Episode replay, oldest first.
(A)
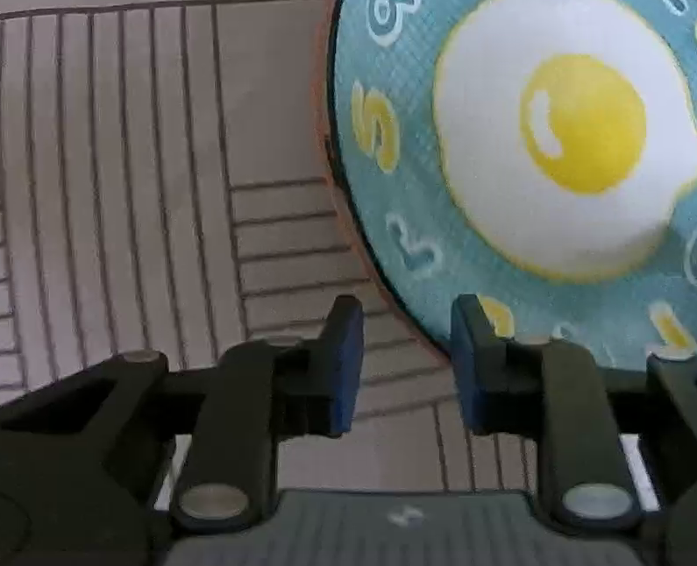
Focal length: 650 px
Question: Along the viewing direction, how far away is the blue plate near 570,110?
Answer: 21.5 cm.

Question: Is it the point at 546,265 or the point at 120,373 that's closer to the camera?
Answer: The point at 120,373.

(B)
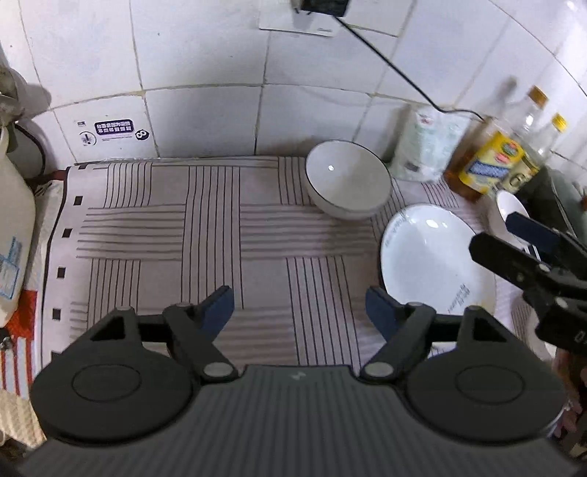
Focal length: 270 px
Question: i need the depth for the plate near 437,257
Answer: 37.6 cm.

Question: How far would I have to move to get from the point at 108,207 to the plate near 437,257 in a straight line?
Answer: 48.4 cm.

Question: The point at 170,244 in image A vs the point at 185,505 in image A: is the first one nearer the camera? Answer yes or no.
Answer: No.

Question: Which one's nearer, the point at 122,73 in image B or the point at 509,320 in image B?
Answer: The point at 122,73 in image B.

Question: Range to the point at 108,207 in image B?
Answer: 32.0 cm.

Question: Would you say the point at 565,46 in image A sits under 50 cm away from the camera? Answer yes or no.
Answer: Yes.

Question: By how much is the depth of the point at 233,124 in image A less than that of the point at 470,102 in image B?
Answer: 15.4 cm.

